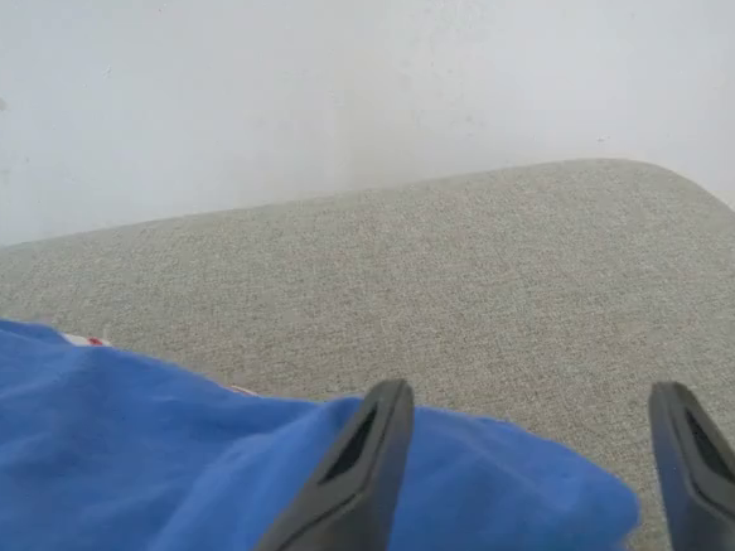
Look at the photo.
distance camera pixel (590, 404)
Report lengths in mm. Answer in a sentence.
From where the picture was taken, pixel (590, 404) is about 217 mm away.
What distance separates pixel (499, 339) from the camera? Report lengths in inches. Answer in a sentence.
The estimated depth of pixel (499, 339) from the camera is 10.0 in.
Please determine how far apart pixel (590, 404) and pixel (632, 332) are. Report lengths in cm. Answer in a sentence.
The real-world distance between pixel (590, 404) and pixel (632, 332) is approximately 5.0 cm.
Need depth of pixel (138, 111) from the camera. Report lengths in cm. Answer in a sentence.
Pixel (138, 111) has a depth from the camera of 48.0 cm.
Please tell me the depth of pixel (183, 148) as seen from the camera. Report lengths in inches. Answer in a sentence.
The camera sees pixel (183, 148) at a depth of 19.6 in.
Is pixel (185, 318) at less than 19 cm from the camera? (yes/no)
No
